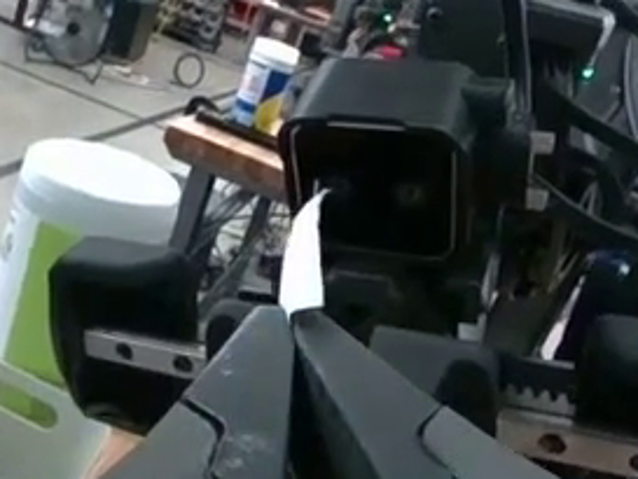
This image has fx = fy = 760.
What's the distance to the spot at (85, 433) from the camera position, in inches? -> About 18.2 inches.
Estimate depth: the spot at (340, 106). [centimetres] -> About 19.8 centimetres.
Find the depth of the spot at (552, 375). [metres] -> About 0.197 metres.
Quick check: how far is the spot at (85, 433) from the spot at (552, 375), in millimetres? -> About 347 millimetres.
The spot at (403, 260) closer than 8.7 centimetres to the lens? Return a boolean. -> False
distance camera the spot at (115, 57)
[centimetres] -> About 506.8 centimetres.
